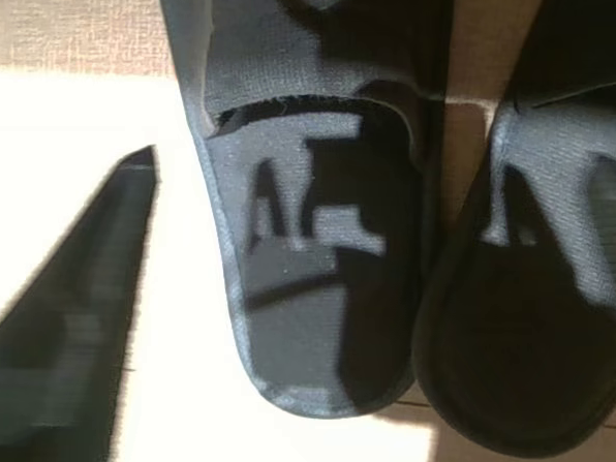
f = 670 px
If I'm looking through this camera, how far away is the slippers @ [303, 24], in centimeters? 21.4 centimeters
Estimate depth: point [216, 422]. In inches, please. 11.2 inches
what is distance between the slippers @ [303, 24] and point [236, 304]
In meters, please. 0.106 meters
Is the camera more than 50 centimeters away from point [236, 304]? no
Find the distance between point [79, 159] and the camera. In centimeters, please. 25.8 centimeters
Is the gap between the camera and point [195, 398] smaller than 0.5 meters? yes
